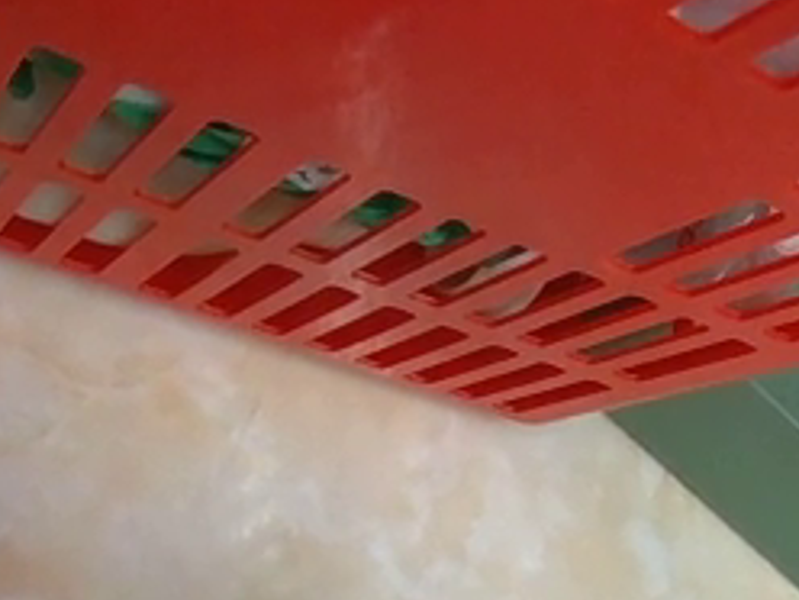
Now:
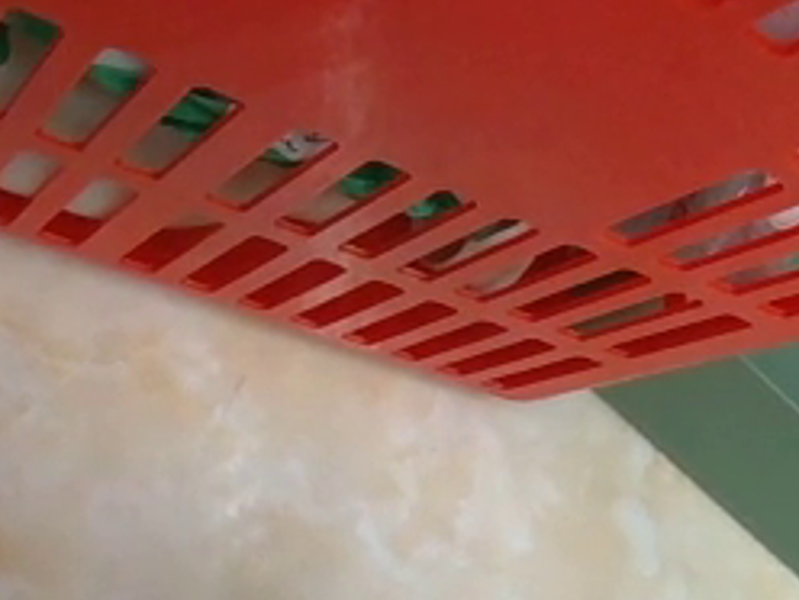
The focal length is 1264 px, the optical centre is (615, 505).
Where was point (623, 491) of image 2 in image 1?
[633, 513]
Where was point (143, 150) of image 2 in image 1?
[161, 180]
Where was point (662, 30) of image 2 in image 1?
[662, 66]
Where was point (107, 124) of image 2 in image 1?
[128, 156]
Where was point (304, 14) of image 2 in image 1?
[317, 52]
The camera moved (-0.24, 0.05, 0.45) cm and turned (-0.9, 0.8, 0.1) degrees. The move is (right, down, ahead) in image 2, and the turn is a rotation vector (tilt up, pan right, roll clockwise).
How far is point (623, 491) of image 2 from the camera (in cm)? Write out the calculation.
In image 1: (633, 513)
Lens distortion: small
Without the rotation = (633, 513) rotated by (0.9, -0.8, -0.1) degrees = (615, 493)
Disparity in x = 615 − 623 = -8 px, too small to triangulate
Depth ≈ 40.0 cm
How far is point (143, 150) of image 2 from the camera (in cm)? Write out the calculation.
In image 1: (161, 180)
Lens distortion: small
Without the rotation = (161, 180) rotated by (0.9, -0.8, -0.1) degrees = (138, 158)
Disparity in y = 158 − 150 = 8 px, too small to triangulate
Depth ≈ 23.7 cm
